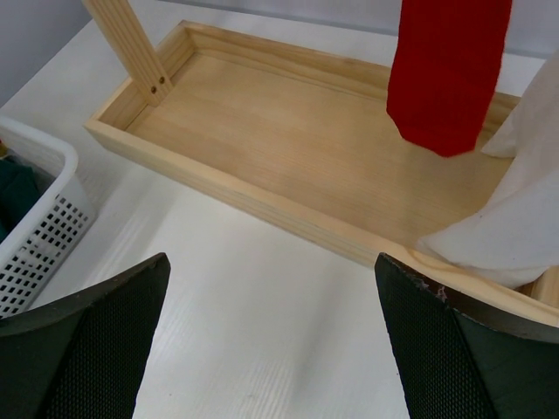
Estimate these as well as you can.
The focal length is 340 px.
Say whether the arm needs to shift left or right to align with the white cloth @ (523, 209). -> right
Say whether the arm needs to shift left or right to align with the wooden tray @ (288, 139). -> right
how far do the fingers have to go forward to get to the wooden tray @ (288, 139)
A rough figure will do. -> 29 centimetres
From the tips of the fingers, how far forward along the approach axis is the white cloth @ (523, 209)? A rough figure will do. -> 4 centimetres
